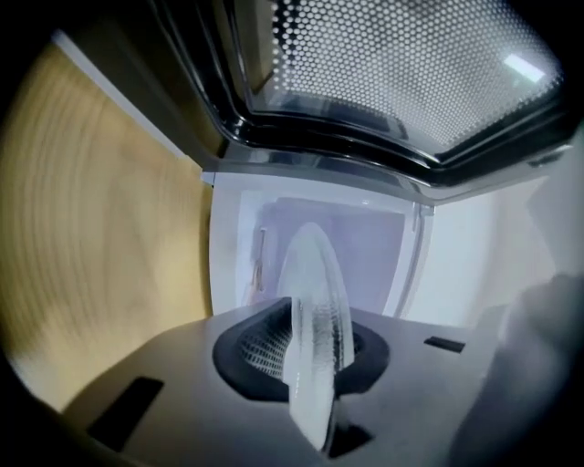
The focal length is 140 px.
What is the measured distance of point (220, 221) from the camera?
12.4 cm

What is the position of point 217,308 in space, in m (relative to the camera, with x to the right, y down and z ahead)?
(-0.087, 0.088, 0.134)

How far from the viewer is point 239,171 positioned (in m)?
0.11

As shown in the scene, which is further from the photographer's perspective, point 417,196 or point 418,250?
point 418,250

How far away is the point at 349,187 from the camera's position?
0.11 meters

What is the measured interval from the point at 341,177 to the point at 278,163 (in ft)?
0.16

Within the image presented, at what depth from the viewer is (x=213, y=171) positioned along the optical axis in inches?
4.13

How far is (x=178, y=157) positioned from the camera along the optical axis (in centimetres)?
7.9

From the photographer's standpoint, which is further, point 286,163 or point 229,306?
point 229,306

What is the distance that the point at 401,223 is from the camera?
133 millimetres

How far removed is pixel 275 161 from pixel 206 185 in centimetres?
8.2

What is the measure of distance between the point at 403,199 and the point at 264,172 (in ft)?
0.46

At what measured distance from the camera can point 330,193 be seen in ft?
0.41

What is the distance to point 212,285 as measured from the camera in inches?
5.11

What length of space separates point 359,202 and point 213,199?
0.474ft

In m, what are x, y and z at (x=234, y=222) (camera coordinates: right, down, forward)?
(-0.058, -0.009, 0.126)

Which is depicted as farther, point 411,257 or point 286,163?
point 411,257

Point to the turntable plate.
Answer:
[316,291]
